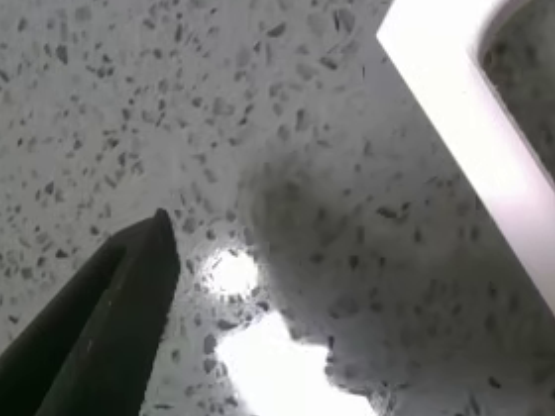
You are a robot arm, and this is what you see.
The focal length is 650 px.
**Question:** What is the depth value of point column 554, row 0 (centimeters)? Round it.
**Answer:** 13 cm.

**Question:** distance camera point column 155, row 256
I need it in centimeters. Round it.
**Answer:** 12 cm.

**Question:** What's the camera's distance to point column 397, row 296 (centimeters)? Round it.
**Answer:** 15 cm.

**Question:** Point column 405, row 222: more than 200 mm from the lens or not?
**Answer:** No.

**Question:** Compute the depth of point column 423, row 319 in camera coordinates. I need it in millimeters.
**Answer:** 144 mm.

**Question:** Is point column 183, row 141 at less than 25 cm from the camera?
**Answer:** Yes.

